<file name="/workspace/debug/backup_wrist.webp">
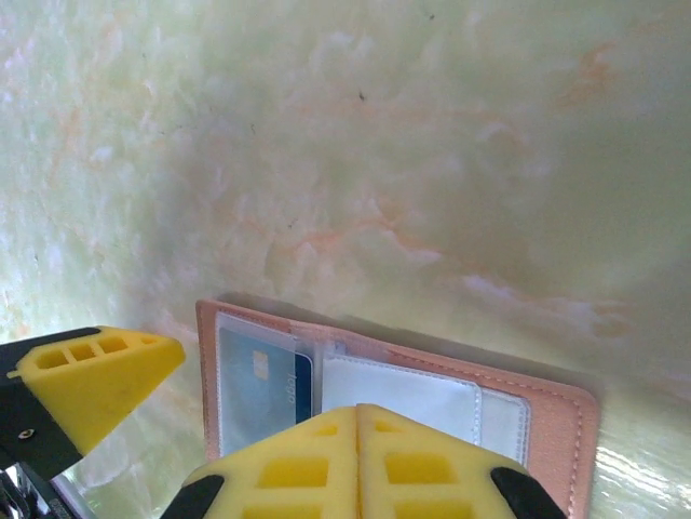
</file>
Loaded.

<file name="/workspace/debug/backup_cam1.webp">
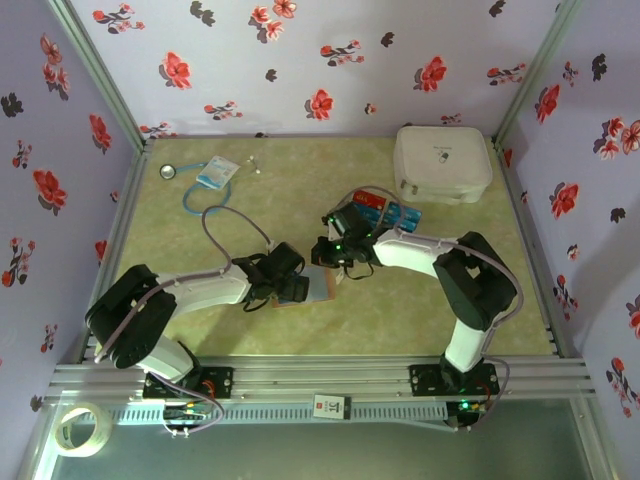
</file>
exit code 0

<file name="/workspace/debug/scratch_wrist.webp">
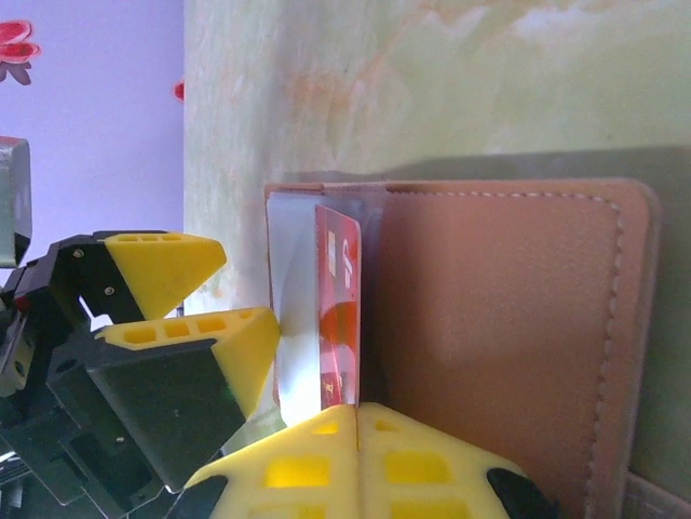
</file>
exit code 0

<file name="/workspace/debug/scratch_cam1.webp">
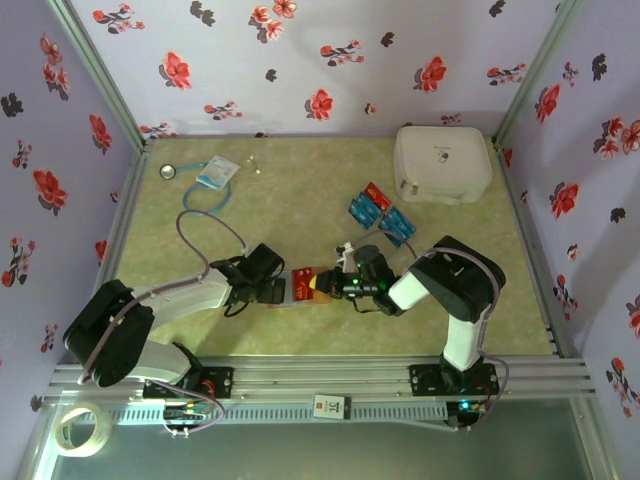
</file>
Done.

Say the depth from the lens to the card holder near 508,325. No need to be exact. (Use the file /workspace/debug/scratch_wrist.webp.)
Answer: approximately 76 mm
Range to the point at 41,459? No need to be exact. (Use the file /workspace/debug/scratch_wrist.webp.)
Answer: approximately 142 mm
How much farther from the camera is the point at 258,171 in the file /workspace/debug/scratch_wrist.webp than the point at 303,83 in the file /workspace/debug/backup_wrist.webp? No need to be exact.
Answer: 81 mm
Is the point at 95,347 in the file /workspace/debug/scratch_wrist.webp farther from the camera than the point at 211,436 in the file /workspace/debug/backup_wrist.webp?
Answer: no
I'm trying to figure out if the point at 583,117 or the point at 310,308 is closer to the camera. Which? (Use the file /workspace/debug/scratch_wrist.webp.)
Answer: the point at 583,117
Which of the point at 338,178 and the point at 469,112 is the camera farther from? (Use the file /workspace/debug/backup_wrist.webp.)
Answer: the point at 338,178
